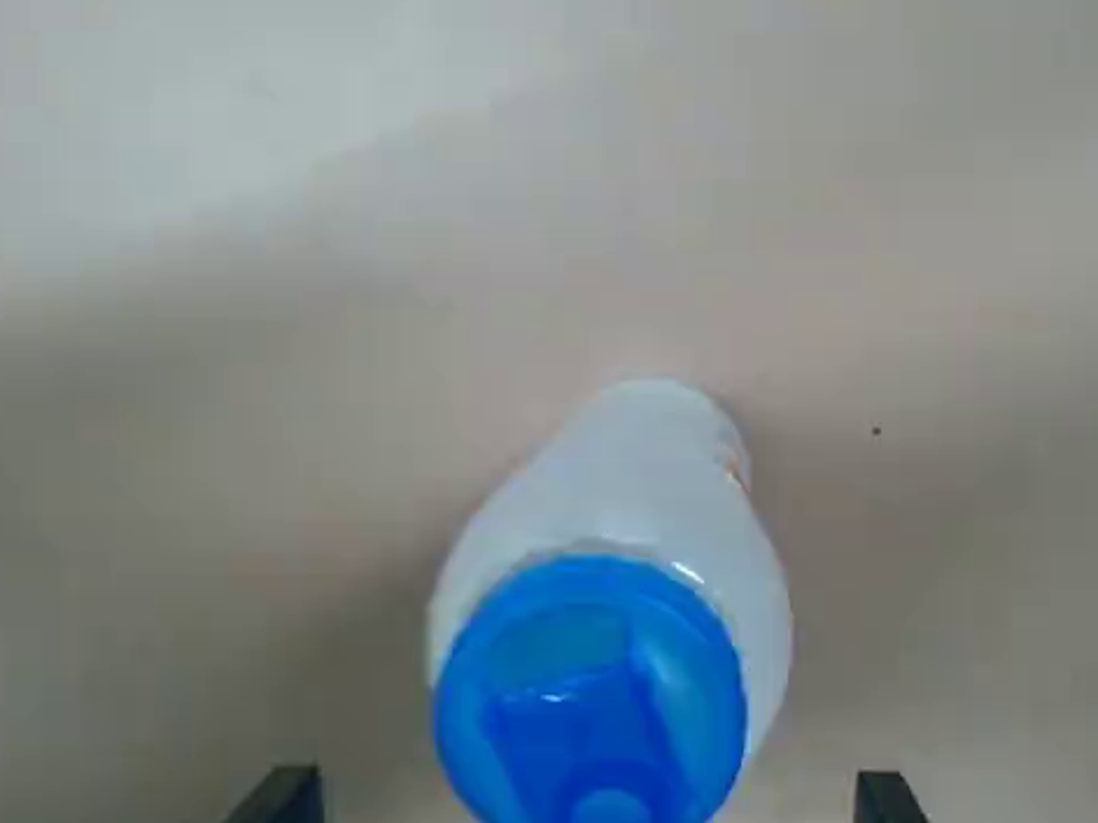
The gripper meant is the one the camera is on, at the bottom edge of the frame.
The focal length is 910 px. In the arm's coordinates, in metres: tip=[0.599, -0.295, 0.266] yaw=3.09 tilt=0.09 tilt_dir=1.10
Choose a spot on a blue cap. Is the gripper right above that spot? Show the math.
Blue cap: at (588, 712)
Going straight down, the gripper lands at: (600, 756)
Gap right in the picture ≈ -0.002 m
Gap up in the picture ≈ 0.007 m
Picture right, in the arm's axes = (cos(yaw), sin(yaw)) = (cos(3.09), sin(3.09)) = (-0.999, 0.052)
Picture up, in the arm's axes = (-sin(yaw), cos(yaw)) = (-0.052, -0.999)
Move = gap right × picture right + gap up × picture up = -0.002 × (-0.999, 0.052) + 0.007 × (-0.052, -0.999) = (0.002, -0.007) m
Target = tip + move = (0.599, -0.295) + (0.002, -0.007) = (0.601, -0.302) m
Distance to move = √(0.002² + (-0.007)²) = 0.007 m
Lined up (within 0.02 m)? 0.007 < 0.02, so yes
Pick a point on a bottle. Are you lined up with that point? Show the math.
Bottle: at (609, 628)
Going straight down, the gripper lands at: (600, 756)
Gap right in the picture ≈ 0.000 m
Gap up in the picture ≈ 0.020 m
Picture right, in the arm's axes = (cos(yaw), sin(yaw)) = (cos(3.09), sin(3.09)) = (-0.999, 0.052)
Picture up, in the arm's axes = (-sin(yaw), cos(yaw)) = (-0.052, -0.999)
Move = gap right × picture right + gap up × picture up = 0.000 × (-0.999, 0.052) + 0.020 × (-0.052, -0.999) = (-0.001, -0.020) m
Target = tip + move = (0.599, -0.295) + (-0.001, -0.020) = (0.598, -0.315) m
Distance to move = √((-0.001)² + (-0.020)²) = 0.02002 m
Lined up (within 0.02 m)? 0.02002 ≥ 0.02, so no
